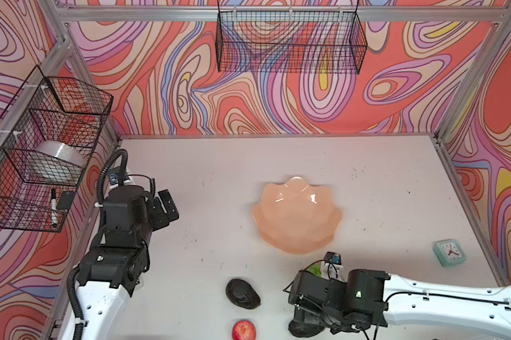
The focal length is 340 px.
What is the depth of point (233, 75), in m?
1.094
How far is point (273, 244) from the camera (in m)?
0.921
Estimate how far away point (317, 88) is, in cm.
113.8
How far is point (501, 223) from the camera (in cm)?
97.6
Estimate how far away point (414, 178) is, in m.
1.127
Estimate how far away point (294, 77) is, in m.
1.108
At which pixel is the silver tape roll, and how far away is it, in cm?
(62, 151), 75.2 cm
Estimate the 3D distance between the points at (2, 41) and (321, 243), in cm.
88.5
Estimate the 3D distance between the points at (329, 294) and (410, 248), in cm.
48.9
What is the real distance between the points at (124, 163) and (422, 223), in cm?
84.1
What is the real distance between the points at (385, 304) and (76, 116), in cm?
97.1
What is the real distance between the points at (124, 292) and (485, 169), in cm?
104.0
